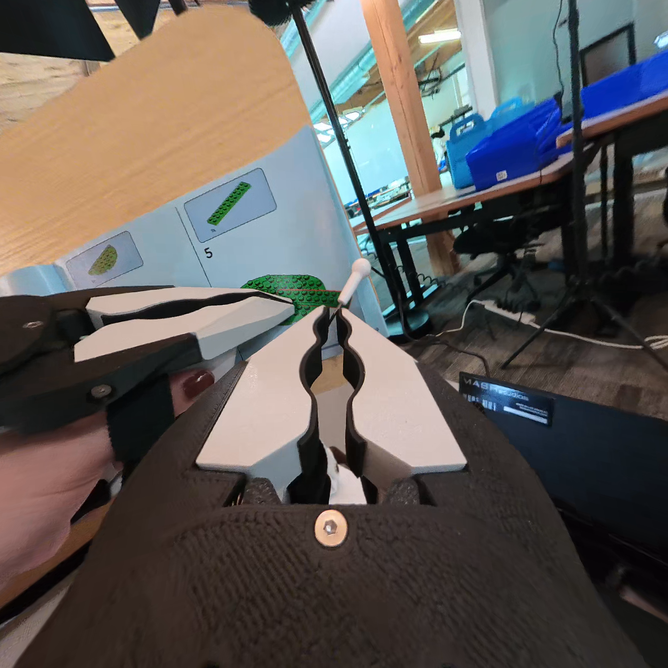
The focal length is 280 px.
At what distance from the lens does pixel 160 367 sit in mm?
112

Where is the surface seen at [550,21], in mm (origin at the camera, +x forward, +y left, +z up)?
(2295, -1770, 2557)

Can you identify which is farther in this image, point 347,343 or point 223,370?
point 223,370

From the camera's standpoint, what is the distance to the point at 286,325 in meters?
0.17

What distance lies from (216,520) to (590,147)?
1420 millimetres

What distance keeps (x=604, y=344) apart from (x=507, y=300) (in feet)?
1.82

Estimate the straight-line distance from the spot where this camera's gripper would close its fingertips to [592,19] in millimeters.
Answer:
3618

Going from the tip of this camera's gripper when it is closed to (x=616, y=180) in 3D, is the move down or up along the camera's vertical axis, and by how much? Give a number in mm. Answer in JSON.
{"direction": "up", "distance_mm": 607}

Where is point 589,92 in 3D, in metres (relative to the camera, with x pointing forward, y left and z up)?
(0.996, -0.907, 0.860)

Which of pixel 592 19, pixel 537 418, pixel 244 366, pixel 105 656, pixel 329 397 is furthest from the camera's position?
pixel 592 19

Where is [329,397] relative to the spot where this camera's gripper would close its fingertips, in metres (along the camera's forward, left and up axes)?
(0.285, 0.007, -0.113)

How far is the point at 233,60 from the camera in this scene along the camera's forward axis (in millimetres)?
149

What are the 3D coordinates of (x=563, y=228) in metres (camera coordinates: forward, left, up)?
(1.334, -1.094, 0.503)

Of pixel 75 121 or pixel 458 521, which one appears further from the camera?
pixel 75 121

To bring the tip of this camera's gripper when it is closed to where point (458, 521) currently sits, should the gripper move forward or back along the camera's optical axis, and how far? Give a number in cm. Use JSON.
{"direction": "back", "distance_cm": 10.2}

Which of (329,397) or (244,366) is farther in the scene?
(329,397)

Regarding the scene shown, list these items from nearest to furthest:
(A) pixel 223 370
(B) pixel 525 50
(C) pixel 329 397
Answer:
(A) pixel 223 370 → (C) pixel 329 397 → (B) pixel 525 50

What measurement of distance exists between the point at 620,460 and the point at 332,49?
16.299ft

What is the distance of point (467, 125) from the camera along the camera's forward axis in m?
1.42

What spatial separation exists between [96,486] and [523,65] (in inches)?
153.64

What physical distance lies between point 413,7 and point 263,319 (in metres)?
4.39

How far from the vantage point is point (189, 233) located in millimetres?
169

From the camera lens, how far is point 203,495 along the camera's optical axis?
59 mm

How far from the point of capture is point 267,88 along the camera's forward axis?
14.8cm

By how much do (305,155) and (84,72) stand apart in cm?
524.7

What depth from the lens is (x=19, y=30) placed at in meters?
0.34

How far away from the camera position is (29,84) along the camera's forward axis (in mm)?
3119
